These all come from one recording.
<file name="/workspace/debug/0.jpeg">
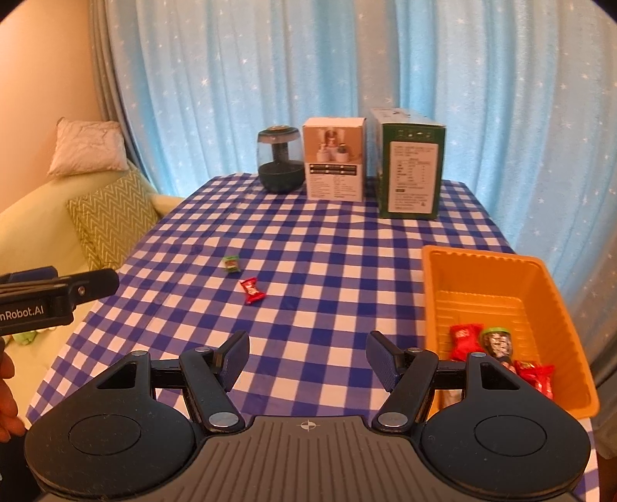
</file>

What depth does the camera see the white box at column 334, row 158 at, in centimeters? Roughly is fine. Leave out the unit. 62
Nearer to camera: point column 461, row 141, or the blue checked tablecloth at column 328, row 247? blue checked tablecloth at column 328, row 247
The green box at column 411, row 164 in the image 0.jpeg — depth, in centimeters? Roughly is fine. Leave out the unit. 51
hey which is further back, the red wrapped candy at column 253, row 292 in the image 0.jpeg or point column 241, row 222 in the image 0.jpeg point column 241, row 222 in the image 0.jpeg
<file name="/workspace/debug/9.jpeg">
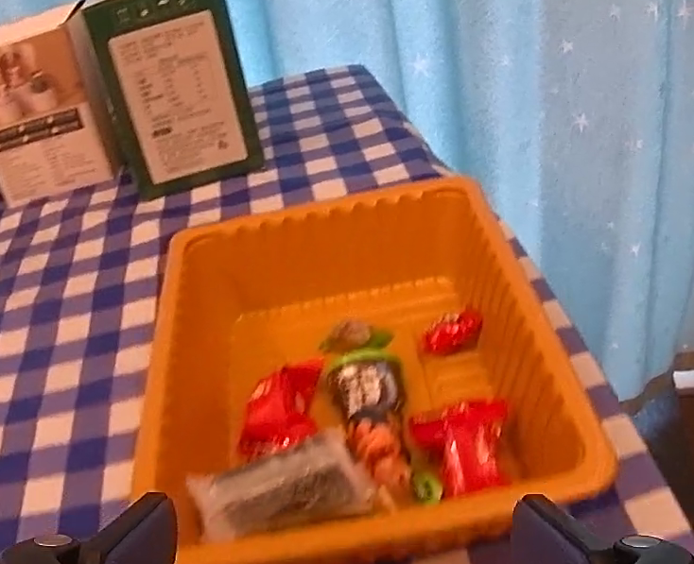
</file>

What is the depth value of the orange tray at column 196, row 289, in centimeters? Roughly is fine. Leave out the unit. 46
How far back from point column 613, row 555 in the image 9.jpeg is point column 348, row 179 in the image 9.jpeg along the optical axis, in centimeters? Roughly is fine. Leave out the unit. 55
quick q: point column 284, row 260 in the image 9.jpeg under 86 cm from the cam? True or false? true
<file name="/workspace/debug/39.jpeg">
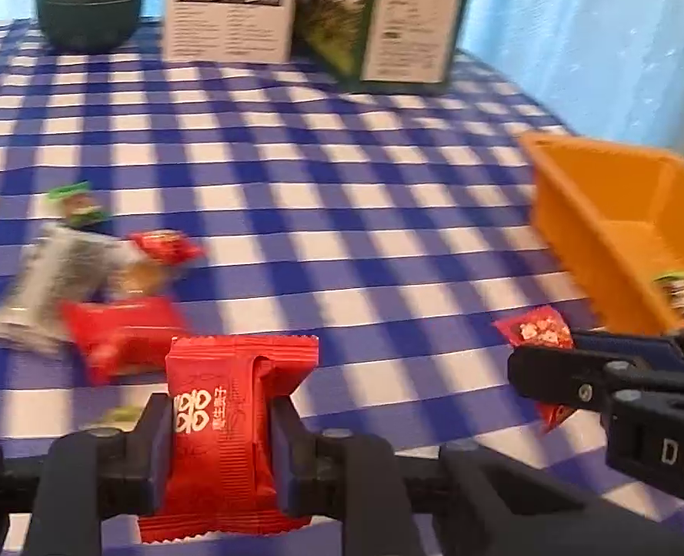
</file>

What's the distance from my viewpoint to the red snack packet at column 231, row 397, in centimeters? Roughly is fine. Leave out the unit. 14
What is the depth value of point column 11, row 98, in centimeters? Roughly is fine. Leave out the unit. 44
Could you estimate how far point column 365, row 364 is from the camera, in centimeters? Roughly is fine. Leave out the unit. 30
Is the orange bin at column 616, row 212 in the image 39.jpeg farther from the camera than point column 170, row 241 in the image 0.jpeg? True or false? false
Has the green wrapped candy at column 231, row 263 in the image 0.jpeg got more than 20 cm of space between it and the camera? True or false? true
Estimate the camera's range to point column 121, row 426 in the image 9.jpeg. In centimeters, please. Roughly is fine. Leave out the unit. 44
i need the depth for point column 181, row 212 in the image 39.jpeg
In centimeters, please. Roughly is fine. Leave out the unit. 37
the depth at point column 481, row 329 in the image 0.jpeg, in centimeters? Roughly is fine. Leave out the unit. 33
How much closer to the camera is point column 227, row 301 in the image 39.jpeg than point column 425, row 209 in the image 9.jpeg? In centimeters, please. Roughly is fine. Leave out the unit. 17
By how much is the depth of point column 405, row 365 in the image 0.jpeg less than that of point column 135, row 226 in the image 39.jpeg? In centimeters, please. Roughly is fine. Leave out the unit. 26
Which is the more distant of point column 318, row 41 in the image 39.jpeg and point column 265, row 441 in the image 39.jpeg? point column 318, row 41 in the image 39.jpeg
